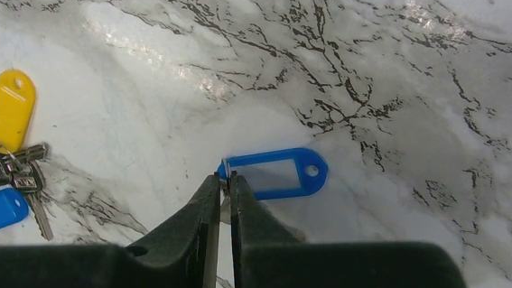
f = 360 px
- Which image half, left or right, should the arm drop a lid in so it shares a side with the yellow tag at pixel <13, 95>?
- Left.
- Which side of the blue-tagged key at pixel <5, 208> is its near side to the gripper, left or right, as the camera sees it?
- Right.
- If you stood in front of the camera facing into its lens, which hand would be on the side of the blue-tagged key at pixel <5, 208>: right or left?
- Right.
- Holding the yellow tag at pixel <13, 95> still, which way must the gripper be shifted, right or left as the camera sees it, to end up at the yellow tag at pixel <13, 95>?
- Left.
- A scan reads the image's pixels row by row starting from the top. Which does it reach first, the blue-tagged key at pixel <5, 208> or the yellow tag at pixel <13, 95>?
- The yellow tag.
